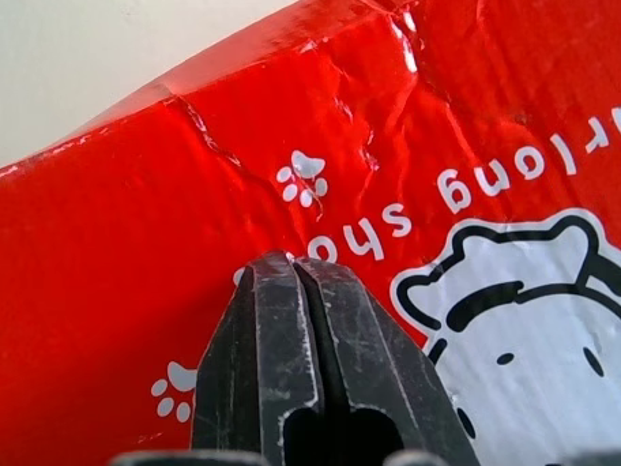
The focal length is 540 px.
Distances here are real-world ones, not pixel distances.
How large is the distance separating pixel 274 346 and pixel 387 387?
0.01m

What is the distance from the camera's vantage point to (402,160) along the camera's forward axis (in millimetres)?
111

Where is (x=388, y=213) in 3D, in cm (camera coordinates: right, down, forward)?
(1.5, -0.4, 11.0)

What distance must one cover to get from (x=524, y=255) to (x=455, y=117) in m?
0.03

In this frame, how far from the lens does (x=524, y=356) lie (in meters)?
0.10

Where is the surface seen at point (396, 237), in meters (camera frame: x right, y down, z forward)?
(0.017, 0.001, 0.110)

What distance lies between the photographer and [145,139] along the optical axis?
10.7 cm

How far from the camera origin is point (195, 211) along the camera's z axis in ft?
0.35

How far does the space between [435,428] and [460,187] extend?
0.06 metres

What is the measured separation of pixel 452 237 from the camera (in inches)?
4.34

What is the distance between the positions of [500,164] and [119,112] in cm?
8.0

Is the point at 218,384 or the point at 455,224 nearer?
the point at 218,384

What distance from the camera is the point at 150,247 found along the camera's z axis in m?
0.10

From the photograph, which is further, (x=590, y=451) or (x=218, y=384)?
(x=590, y=451)

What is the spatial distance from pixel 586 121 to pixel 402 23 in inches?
1.66

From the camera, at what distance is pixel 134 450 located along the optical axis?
10.0 cm

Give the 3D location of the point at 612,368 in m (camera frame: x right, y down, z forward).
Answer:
(0.056, 0.025, 0.105)

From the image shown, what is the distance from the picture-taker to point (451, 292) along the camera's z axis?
0.11 meters

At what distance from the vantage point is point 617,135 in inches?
4.54

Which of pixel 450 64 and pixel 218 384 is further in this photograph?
pixel 450 64
